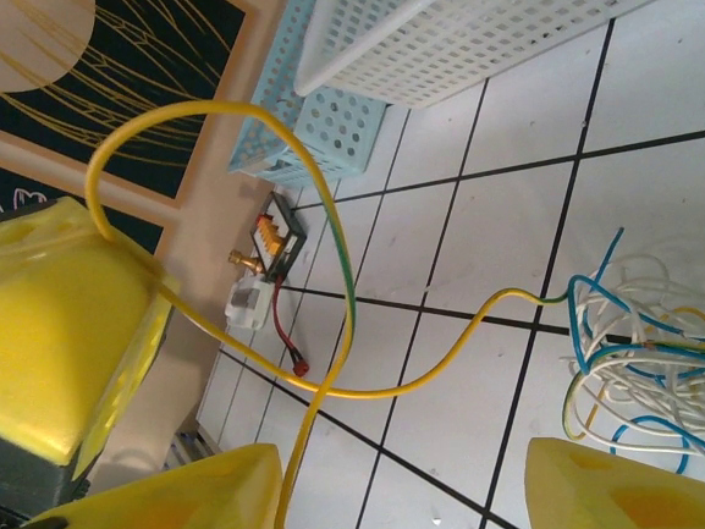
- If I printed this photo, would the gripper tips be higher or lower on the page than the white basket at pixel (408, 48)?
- lower
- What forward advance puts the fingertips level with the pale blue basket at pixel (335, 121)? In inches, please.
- 16 inches
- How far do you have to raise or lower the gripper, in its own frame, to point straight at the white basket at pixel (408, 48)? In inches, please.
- 3 inches up
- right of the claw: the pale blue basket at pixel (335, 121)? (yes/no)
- no
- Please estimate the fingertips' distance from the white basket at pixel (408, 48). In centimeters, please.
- 29 centimeters
